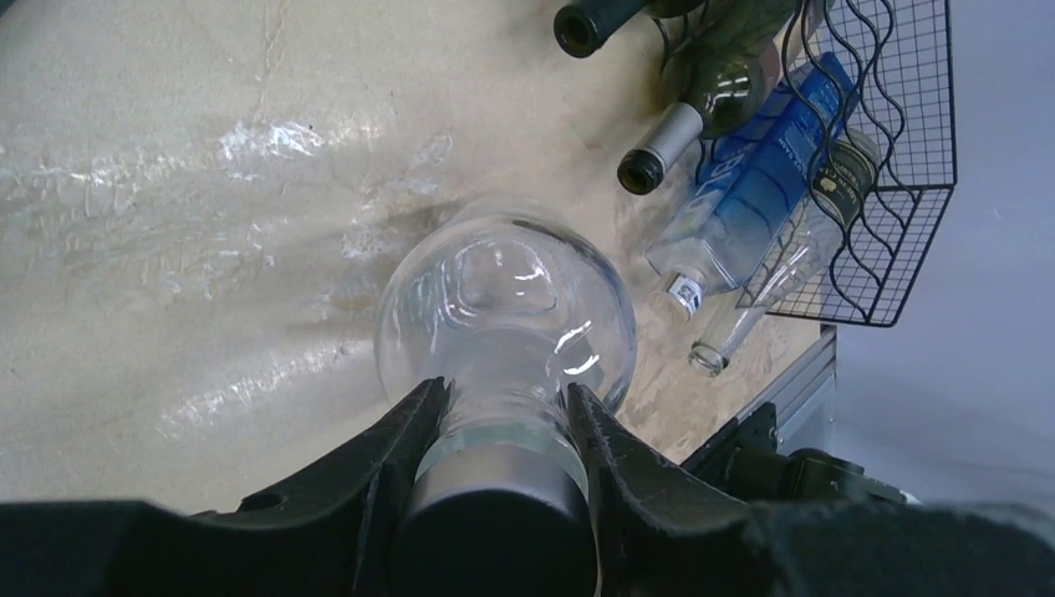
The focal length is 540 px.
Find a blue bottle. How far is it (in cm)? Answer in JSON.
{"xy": [708, 249], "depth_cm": 37.5}
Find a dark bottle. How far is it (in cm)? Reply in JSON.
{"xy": [580, 34], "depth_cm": 30.0}
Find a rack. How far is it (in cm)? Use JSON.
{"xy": [888, 40], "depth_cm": 58.6}
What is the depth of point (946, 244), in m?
0.61
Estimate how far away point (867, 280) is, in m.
0.48
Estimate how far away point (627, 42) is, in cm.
39.5
